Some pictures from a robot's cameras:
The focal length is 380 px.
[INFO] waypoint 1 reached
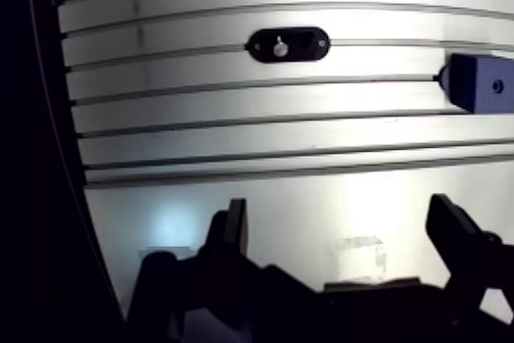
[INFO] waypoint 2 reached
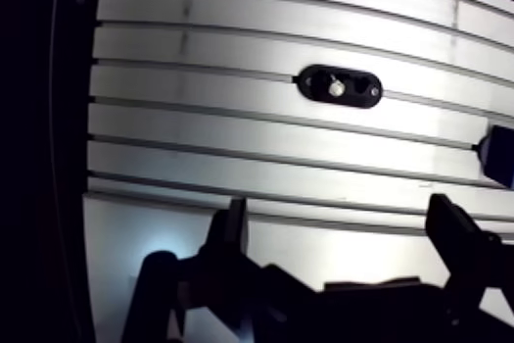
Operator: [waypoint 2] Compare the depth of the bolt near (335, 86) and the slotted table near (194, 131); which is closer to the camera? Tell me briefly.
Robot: the bolt
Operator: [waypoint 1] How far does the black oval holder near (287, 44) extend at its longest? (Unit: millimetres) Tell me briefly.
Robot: 110mm, roughly.
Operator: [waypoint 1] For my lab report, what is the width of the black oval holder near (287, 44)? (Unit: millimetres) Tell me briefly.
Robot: 45mm
